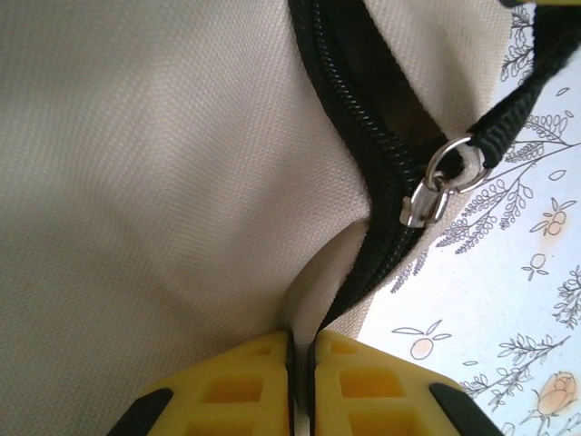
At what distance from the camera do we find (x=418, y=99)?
0.091 metres

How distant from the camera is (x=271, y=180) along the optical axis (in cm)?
9.4

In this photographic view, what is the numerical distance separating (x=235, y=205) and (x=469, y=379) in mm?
107

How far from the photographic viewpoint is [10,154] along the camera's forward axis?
0.259ft

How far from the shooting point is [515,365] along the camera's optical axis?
0.131 meters

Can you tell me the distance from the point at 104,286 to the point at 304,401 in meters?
0.059

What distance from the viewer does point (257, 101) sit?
8.9 cm

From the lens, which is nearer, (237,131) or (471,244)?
(237,131)

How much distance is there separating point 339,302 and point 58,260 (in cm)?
7.2

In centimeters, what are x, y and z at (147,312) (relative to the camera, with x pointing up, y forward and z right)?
(-2.5, 9.5, -3.9)

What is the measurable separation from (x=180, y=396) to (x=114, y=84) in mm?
66

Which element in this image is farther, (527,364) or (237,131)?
(527,364)

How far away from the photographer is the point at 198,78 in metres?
0.082

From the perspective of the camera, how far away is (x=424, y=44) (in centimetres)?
8.6

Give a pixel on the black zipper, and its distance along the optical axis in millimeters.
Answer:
(363, 145), 90 millimeters

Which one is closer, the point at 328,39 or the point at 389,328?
the point at 328,39

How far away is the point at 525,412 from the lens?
0.446 feet

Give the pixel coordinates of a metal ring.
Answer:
(447, 170)

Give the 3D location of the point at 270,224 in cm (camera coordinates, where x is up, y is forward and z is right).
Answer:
(-0.2, 9.5, -0.6)
